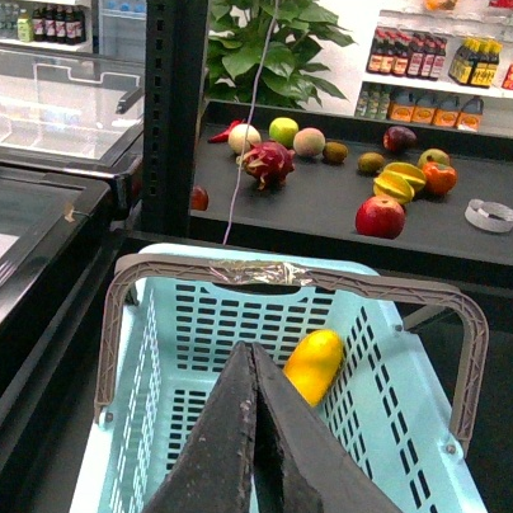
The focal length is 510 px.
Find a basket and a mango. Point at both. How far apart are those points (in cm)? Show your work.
Basket: pixel (398, 433), depth ≈ 45.0 cm
Mango: pixel (314, 365), depth ≈ 59.8 cm
Difference across the image ≈ 5.1 cm
Depth difference = 59.8 - 45.0 = 14.8 cm
Distance = sqrt(difference across the image^2 + depth difference^2) = sqrt(5.1^2 + 14.8^2) = 15.7 cm
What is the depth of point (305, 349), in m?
0.610
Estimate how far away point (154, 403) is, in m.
0.594
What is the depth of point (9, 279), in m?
0.585
